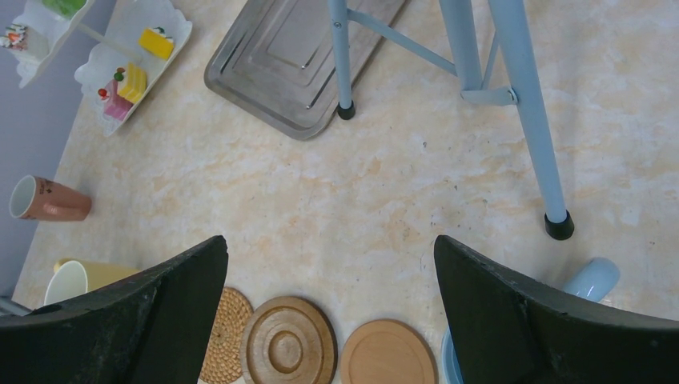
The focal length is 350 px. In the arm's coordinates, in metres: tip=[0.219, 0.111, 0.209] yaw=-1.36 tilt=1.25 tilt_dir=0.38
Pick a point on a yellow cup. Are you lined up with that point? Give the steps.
Yellow cup: pixel (81, 276)
Where the gripper would land, going straight down: (430, 281)
Gap right in the image ≈ -0.390 m
Gap up in the image ≈ 0.011 m
Image right, in the arm's axes = (cos(yaw), sin(yaw)) = (cos(-1.36), sin(-1.36)) = (0.209, -0.978)
Image up, in the arm's axes = (-sin(yaw), cos(yaw)) = (0.978, 0.209)
Move = gap right × image right + gap up × image up = -0.390 × (0.209, -0.978) + 0.011 × (0.978, 0.209) = (-0.071, 0.384) m
New position = tip + move = (0.219, 0.111) + (-0.071, 0.384) = (0.148, 0.495) m
Distance to move = √((-0.071)² + 0.384²) = 0.391 m
Lined up (within 0.02 m)? 0.391 ≥ 0.02, so no
